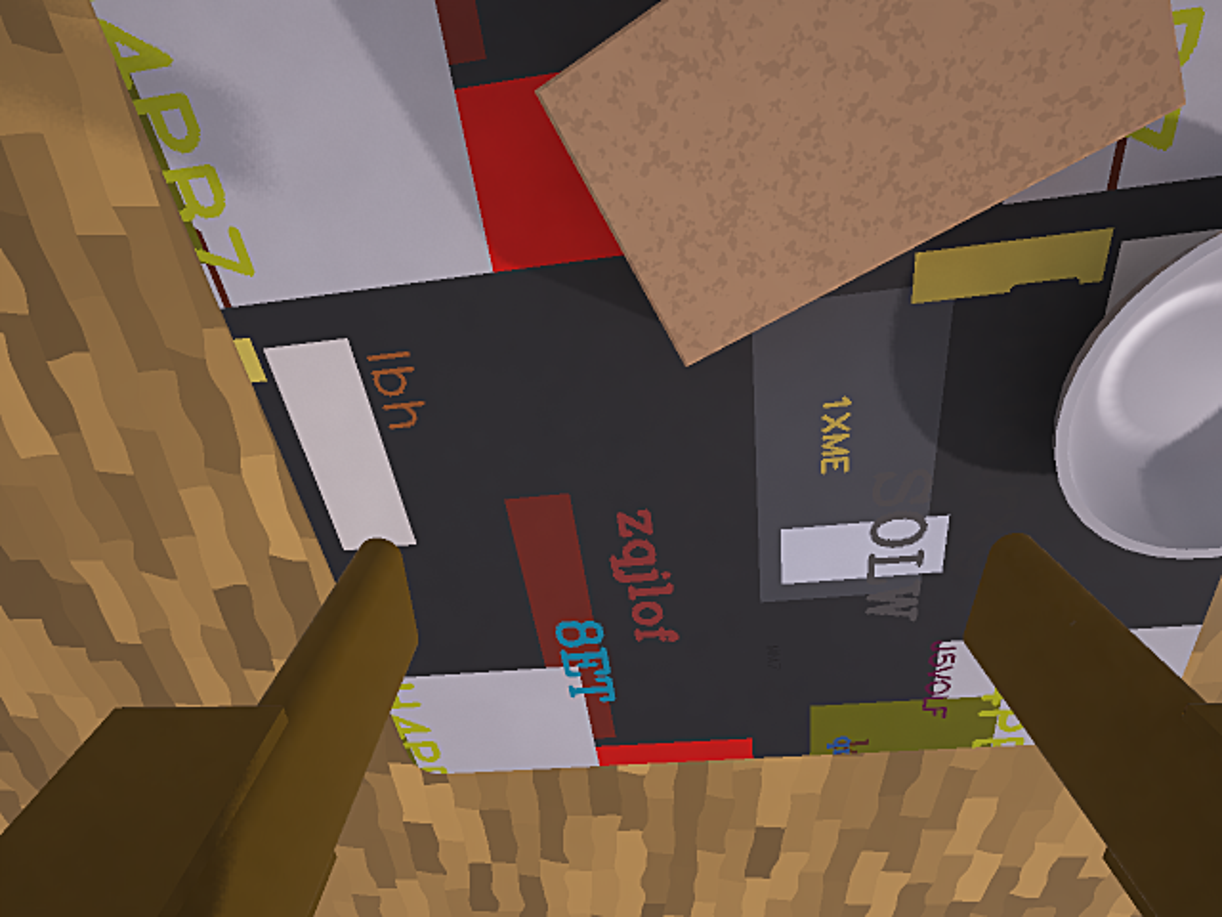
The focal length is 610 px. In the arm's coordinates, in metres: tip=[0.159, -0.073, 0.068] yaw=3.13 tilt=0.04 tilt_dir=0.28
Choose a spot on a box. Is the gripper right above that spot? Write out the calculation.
Box: at (837, 134)
Going straight down, the gripper lands at: (666, 373)
Error right in the picture ≈ 0.029 m
Error up in the picture ≈ 0.059 m
Picture right, in the arm's axes = (cos(yaw), sin(yaw)) = (cos(3.13), sin(3.13)) = (-1.000, 0.012)
Picture up, in the arm's axes = (-sin(yaw), cos(yaw)) = (-0.012, -1.000)
Move = error right × picture right + error up × picture up = 0.029 × (-1.000, 0.012) + 0.059 × (-0.012, -1.000) = (-0.030, -0.059) m
New position = tip + move = (0.159, -0.073) + (-0.030, -0.059) = (0.129, -0.132) m
Length of the move = √((-0.030)² + (-0.059)²) = 0.066 m
Lined up (within 0.02 m)? 0.066 ≥ 0.02, so no
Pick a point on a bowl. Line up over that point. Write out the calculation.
Bowl: at (1150, 413)
Going straight down, the gripper lands at: (666, 373)
Error right in the picture ≈ 0.132 m
Error up in the picture ≈ -0.009 m
Picture right, in the arm's axes = (cos(yaw), sin(yaw)) = (cos(3.13), sin(3.13)) = (-1.000, 0.012)
Picture up, in the arm's axes = (-sin(yaw), cos(yaw)) = (-0.012, -1.000)
Move = error right × picture right + error up × picture up = 0.132 × (-1.000, 0.012) + (-0.009) × (-0.012, -1.000) = (-0.132, 0.011) m
New position = tip + move = (0.159, -0.073) + (-0.132, 0.011) = (0.027, -0.062) m
Length of the move = √((-0.132)² + 0.011²) = 0.132 m
Lined up to begin with (within 0.02 m)? 0.132 ≥ 0.02, so no
